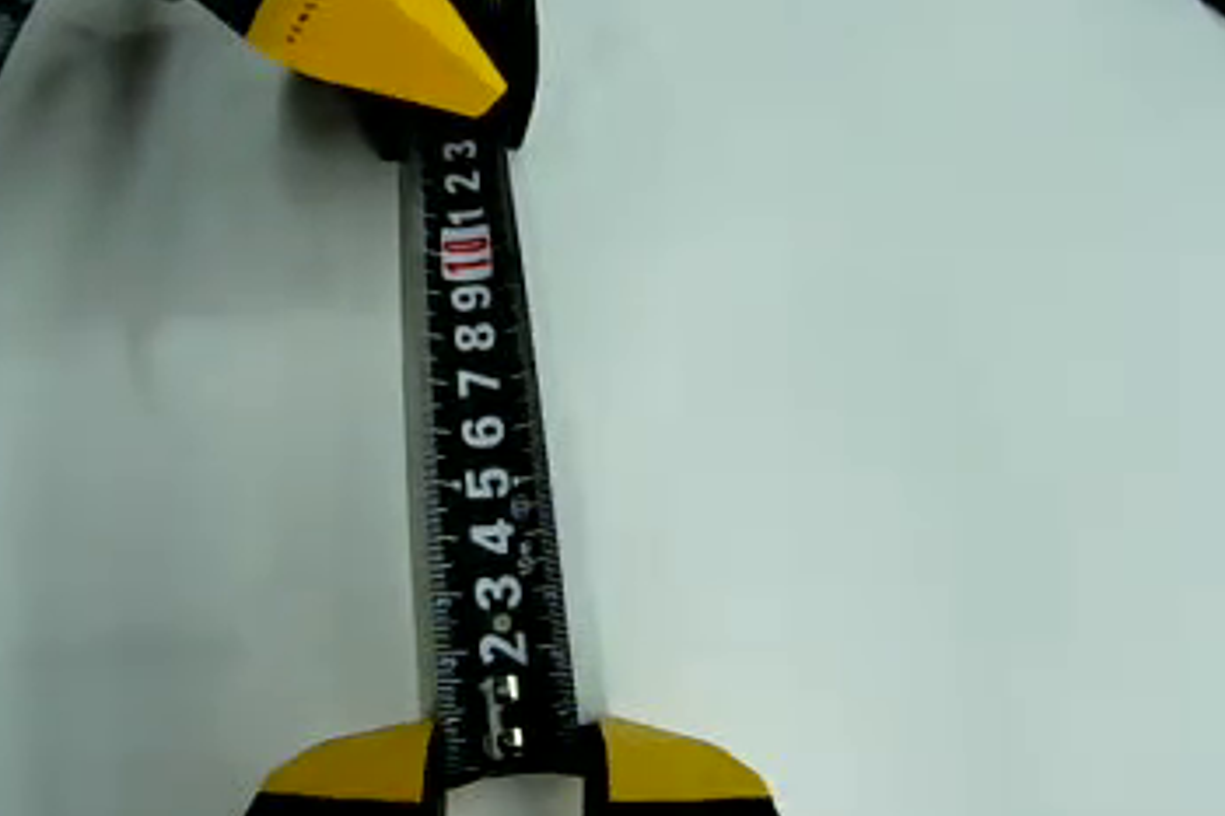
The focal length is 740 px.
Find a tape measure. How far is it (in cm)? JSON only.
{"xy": [502, 688], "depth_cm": 10.7}
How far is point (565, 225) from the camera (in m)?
0.177
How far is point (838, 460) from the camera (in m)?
0.150
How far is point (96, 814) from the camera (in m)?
0.119
